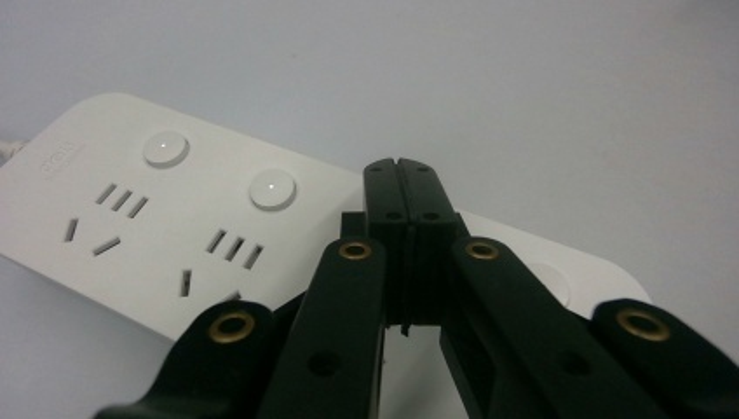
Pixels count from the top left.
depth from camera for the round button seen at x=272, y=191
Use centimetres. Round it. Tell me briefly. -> Roughly 12 cm.
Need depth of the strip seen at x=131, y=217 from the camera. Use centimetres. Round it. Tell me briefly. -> Estimated at 12 cm.
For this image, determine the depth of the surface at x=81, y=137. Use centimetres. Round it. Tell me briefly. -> Looks like 13 cm.
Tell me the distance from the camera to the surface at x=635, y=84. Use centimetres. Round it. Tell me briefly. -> Depth: 19 cm.
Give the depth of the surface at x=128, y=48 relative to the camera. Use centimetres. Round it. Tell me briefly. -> About 21 cm.
